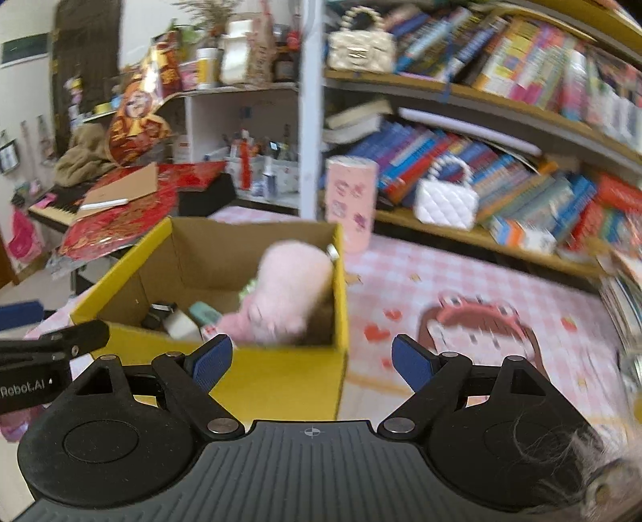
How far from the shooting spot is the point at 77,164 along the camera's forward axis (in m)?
0.82

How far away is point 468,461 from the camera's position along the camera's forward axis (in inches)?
1.65

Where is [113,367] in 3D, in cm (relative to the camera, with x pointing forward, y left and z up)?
(7.2, 5.9, -3.0)

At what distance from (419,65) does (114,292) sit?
642mm

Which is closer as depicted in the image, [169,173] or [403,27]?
[403,27]

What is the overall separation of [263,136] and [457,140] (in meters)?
0.63

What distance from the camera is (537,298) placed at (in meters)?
0.43

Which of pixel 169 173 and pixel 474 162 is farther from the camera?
pixel 169 173

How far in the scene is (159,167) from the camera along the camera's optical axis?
0.79m

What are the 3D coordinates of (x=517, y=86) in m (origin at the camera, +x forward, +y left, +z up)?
(0.413, -0.418, 0.365)

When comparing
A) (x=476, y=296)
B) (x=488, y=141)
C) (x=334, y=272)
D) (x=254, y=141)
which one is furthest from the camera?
(x=254, y=141)

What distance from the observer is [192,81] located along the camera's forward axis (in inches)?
28.05

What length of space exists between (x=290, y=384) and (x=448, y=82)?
0.54 meters

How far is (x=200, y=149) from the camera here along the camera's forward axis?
2.701ft

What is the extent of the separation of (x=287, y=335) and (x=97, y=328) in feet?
0.51

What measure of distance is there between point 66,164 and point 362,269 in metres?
1.21

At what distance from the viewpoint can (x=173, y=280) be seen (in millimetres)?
401

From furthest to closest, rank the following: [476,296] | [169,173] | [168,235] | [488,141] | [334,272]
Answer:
[169,173] > [488,141] > [476,296] > [168,235] > [334,272]

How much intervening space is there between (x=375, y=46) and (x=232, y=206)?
53.5 cm

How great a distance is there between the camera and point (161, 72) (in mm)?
673

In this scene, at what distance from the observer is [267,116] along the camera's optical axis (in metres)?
0.90

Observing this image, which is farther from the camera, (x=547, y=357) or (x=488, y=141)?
(x=488, y=141)

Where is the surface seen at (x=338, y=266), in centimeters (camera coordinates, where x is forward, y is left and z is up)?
(28.9, -2.7, 0.1)
